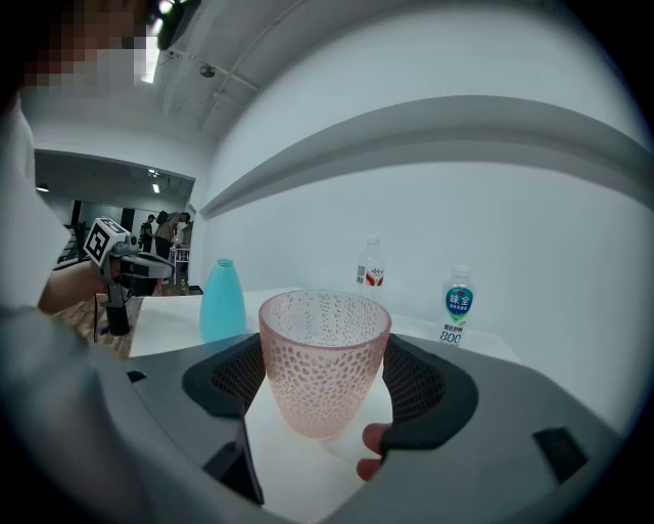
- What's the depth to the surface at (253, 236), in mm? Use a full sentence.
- The surface at (253, 236) lies at roughly 1121 millimetres from the camera.
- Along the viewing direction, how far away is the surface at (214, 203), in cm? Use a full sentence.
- The depth of the surface at (214, 203) is 168.0 centimetres.
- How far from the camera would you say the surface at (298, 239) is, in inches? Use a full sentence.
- The camera sees the surface at (298, 239) at a depth of 31.9 inches.
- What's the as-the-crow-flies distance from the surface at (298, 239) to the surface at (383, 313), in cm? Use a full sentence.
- Taking depth into account, the surface at (298, 239) and the surface at (383, 313) are 75.6 centimetres apart.
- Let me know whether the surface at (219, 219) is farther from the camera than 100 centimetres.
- Yes
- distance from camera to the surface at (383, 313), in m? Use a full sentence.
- In this image, the depth of the surface at (383, 313) is roughly 0.090 metres.
